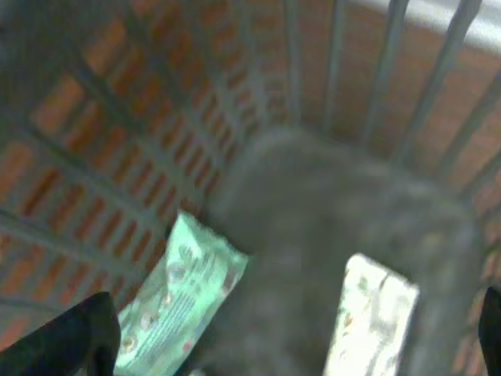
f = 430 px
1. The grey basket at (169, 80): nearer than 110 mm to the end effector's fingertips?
No
